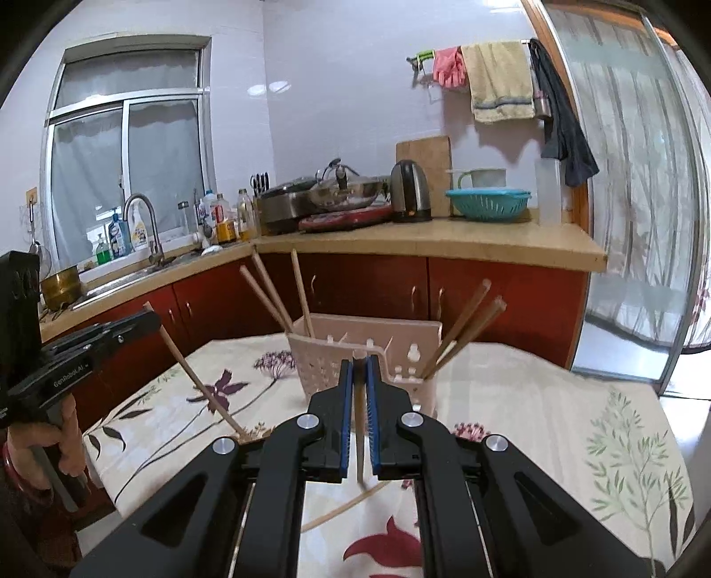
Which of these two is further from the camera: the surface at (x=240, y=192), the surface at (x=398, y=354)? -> The surface at (x=240, y=192)
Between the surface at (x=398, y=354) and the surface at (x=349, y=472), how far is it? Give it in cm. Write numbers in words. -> Sixteen centimetres
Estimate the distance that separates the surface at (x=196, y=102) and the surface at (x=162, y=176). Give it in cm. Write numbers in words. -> Fifty-seven centimetres
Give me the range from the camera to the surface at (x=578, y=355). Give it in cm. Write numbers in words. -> One hundred two centimetres
